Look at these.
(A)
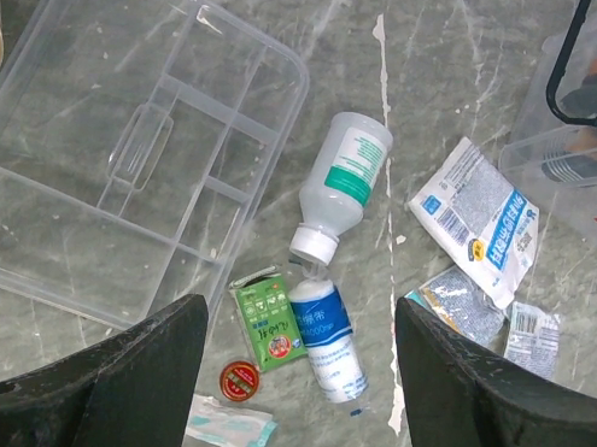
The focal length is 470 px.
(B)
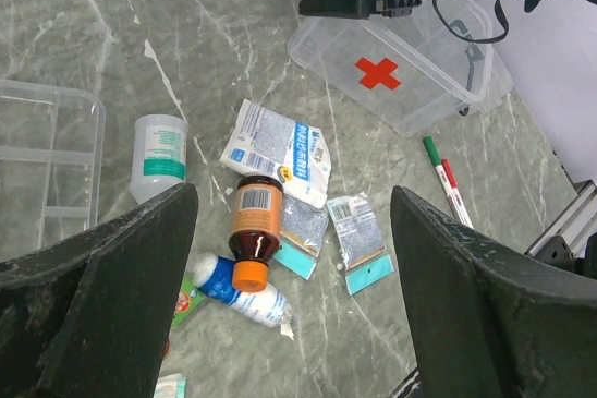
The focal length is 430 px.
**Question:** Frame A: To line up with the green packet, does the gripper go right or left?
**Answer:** Left

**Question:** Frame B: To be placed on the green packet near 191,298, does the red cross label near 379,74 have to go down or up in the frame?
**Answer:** Down

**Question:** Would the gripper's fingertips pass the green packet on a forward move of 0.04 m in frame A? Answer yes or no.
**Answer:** No

